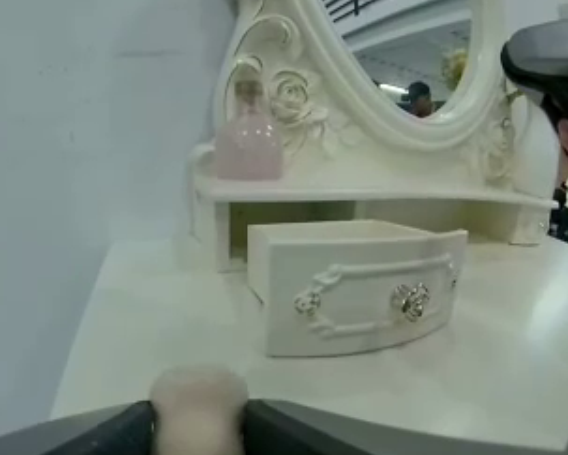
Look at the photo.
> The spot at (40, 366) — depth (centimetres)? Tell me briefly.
Approximately 31.8 cm.
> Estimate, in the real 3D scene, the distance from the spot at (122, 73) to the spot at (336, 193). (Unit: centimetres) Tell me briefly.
It's about 29.6 cm.
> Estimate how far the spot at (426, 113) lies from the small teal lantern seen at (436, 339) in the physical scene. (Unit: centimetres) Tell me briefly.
There isn't a small teal lantern in this view.
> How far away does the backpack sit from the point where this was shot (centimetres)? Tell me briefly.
This photo doesn't show any backpack.
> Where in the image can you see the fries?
I can't tell, because I don't see any fries.
